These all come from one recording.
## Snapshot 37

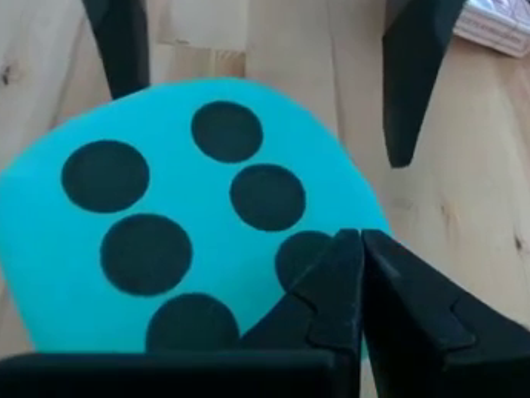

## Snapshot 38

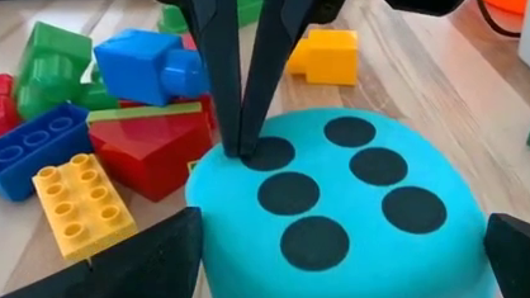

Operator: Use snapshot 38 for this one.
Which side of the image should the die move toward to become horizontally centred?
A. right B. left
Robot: B.
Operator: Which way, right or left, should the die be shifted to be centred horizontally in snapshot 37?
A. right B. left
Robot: A.
